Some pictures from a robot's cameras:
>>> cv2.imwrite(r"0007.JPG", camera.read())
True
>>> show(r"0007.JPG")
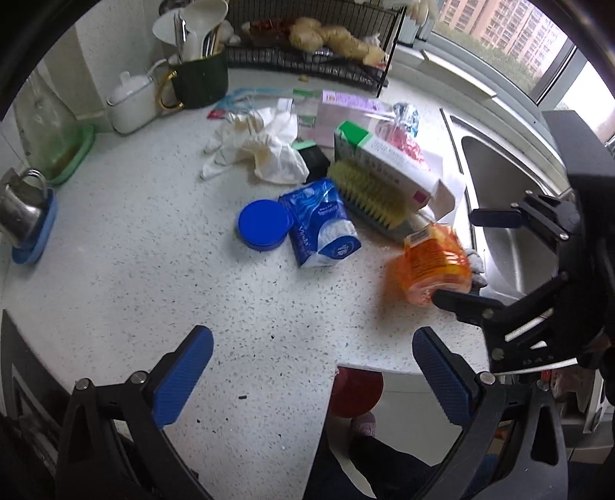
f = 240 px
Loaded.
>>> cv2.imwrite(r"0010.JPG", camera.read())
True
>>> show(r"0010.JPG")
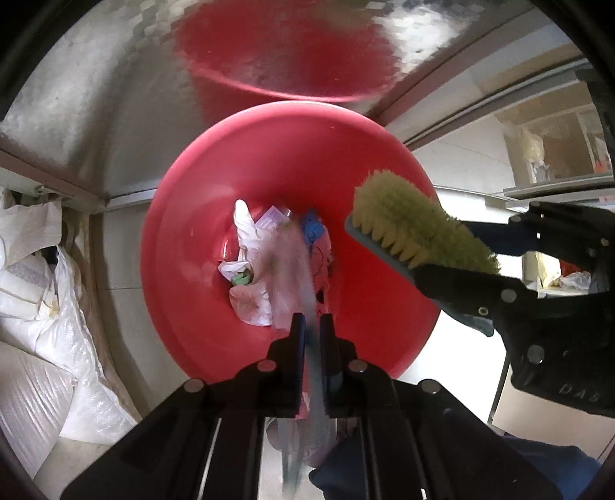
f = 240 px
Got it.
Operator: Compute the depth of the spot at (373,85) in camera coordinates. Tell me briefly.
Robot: 126 mm.
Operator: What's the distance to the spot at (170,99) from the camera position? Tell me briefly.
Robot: The spot at (170,99) sits about 106 mm away.
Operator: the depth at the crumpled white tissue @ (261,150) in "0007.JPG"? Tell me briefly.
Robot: It's about 182 mm away.
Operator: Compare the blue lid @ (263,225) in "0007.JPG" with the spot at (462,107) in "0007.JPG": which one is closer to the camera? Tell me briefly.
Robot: The blue lid @ (263,225) in "0007.JPG", I think.
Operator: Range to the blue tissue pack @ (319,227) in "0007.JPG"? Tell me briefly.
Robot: That's 189 mm.
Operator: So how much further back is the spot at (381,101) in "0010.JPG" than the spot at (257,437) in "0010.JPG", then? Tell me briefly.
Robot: My estimate is 101 mm.
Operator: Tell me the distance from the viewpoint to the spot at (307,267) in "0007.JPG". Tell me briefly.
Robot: It's roughly 191 mm from the lens.
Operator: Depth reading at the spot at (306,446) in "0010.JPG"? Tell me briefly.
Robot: The camera is 92 mm from the spot at (306,446) in "0010.JPG".
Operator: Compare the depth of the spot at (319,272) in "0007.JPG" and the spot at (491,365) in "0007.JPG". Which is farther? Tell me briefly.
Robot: The spot at (319,272) in "0007.JPG" is further.
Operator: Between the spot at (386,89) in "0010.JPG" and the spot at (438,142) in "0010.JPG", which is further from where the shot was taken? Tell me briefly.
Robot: the spot at (438,142) in "0010.JPG"
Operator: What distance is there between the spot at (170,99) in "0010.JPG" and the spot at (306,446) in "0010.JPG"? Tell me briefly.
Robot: About 223 mm apart.
